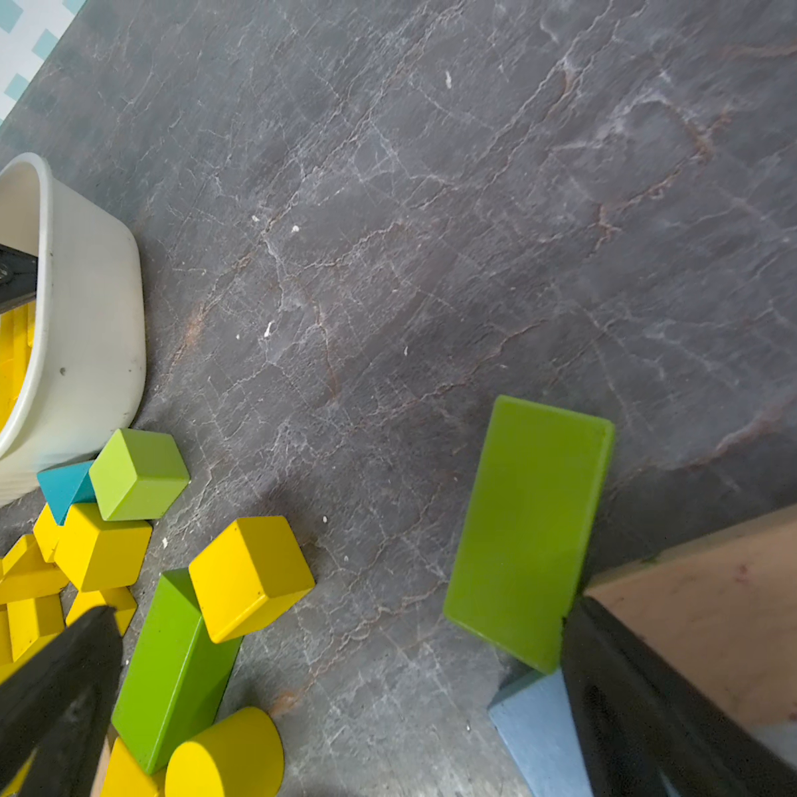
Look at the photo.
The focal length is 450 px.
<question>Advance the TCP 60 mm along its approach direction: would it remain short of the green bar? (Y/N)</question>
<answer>N</answer>
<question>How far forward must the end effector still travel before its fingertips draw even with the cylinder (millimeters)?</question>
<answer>Roughly 23 mm</answer>
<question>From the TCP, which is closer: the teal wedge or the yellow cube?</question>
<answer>The yellow cube</answer>
